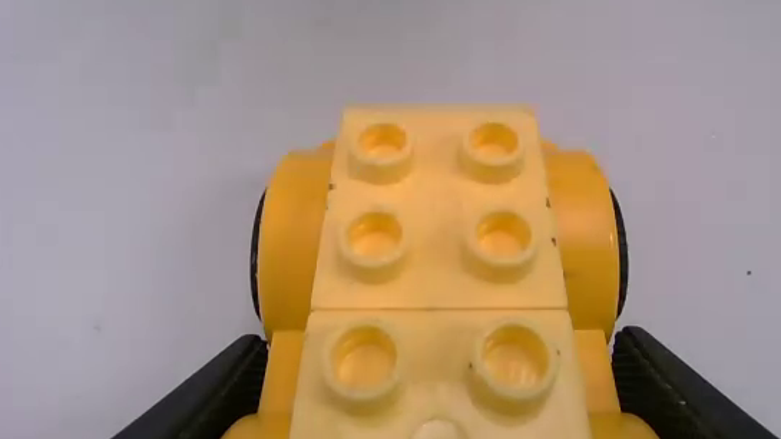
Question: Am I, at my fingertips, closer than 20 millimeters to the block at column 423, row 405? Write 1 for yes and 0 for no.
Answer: 0

